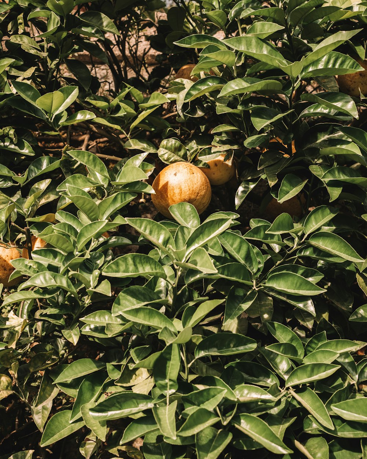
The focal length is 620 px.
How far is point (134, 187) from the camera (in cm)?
82.5
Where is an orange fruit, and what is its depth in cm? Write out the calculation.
Location: (181, 187)
Opposite edges: (154, 190), (209, 185)
Size in pixels = sqrt((209 - 154)**2 + (190 - 185)**2) = 55 px
Physical size ~ 8.1 cm
Distance from the camera = focal length * physical size / size in pixels = 620 * 8.1 / 55 = 91.3 cm
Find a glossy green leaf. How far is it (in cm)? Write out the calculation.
Location: (134, 266)
Opposite edges: (104, 267), (162, 266)
Size in pixels = sqrt((162 - 104)**2 + (267 - 266)**2) = 58 px
Physical size ~ 6.6 cm
Distance from the camera = focal length * physical size / size in pixels = 620 * 6.6 / 58 = 70.6 cm
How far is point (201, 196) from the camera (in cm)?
90.1
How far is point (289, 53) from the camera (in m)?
0.941
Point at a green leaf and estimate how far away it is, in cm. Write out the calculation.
Location: (257, 49)
Opposite edges: (223, 40), (287, 62)
Size in pixels = sqrt((287 - 223)**2 + (62 - 40)**2) = 68 px
Physical size ~ 8.7 cm
Distance from the camera = focal length * physical size / size in pixels = 620 * 8.7 / 68 = 79.3 cm
